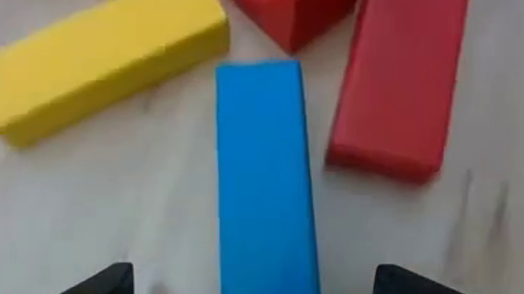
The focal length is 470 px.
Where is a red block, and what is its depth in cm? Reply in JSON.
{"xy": [388, 141], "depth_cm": 12.1}
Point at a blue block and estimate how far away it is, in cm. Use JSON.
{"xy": [270, 271], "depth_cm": 11.3}
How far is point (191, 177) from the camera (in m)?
0.136
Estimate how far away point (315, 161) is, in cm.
13.5
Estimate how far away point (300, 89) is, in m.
0.126
